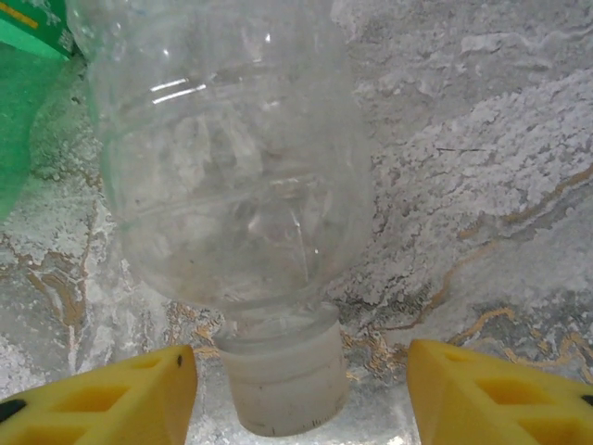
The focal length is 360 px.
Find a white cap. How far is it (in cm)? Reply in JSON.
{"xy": [289, 389], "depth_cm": 8.0}
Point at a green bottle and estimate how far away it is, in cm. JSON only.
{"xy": [35, 37], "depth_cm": 10.6}
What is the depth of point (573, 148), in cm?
10.7
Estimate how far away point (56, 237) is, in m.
0.139
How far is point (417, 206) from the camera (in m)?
0.115
